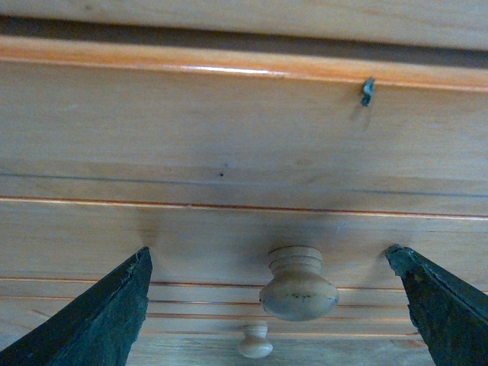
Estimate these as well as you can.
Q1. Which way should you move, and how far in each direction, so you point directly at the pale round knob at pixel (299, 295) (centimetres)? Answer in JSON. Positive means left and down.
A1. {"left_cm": -0.8, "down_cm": 0.4}

